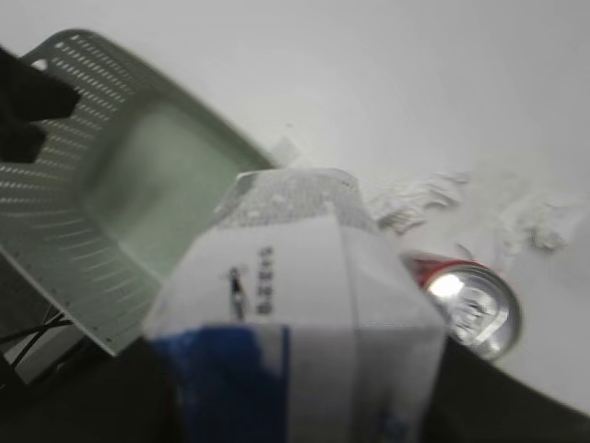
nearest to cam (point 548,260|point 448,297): Point 448,297.
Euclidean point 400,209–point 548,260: 0.124 metres.
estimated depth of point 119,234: 0.395 metres.
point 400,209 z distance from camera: 0.382 metres.
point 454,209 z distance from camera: 0.380 metres.
